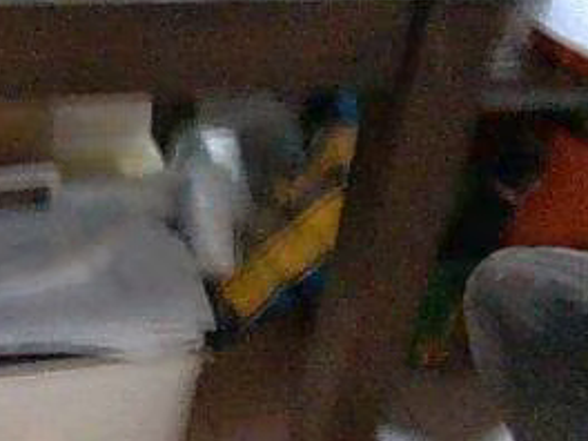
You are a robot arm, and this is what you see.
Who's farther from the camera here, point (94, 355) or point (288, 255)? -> point (288, 255)
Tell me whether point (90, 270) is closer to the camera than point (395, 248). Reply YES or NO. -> NO.
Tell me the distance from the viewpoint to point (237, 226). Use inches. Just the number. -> 44.5
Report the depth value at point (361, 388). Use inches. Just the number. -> 32.9
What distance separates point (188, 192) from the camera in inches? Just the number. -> 44.5
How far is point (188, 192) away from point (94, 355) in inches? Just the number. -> 10.7
